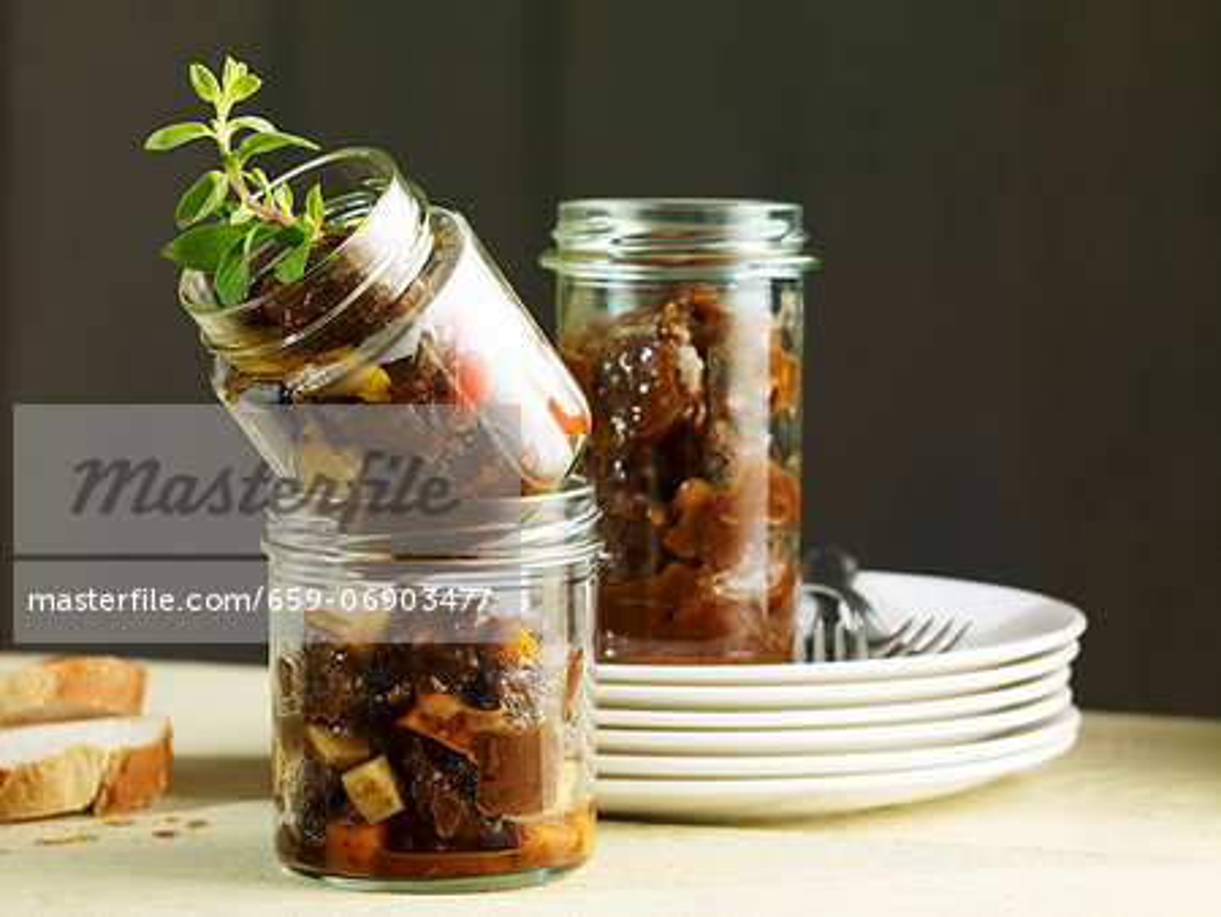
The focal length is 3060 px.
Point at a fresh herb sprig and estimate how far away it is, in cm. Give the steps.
Location: (237, 191)
Edge pixels: (226, 58), (245, 294)
Apparent size = √((245 - 226)² + (294 - 58)²) = 237 px
Real size ≈ 5.8 cm
Distance = focal length · real size / apparent size = 3060 · 5.8 / 237 = 74.9 cm
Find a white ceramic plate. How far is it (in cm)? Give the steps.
Location: (907, 595)
Edge pixels: (603, 682), (1075, 611)
Apparent size = √((1075 - 603)² + (682 - 611)²) = 477 px
Real size ≈ 14.7 cm
Distance = focal length · real size / apparent size = 3060 · 14.7 / 477 = 94.3 cm
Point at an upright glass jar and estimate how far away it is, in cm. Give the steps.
Location: (690, 421)
Edge pixels: (674, 204), (706, 660)
Apparent size = √((706 - 674)² + (660 - 204)²) = 457 px
Real size ≈ 12.8 cm
Distance = focal length · real size / apparent size = 3060 · 12.8 / 457 = 85.7 cm
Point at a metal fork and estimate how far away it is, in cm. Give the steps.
Location: (866, 619)
Edge pixels: (801, 571), (945, 652)
Apparent size = √((945 - 801)² + (652 - 571)²) = 165 px
Real size ≈ 5.0 cm
Distance = focal length · real size / apparent size = 3060 · 5.0 / 165 = 92.7 cm
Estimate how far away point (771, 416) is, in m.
0.860
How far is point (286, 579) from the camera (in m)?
0.783
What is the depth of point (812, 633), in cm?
89.8
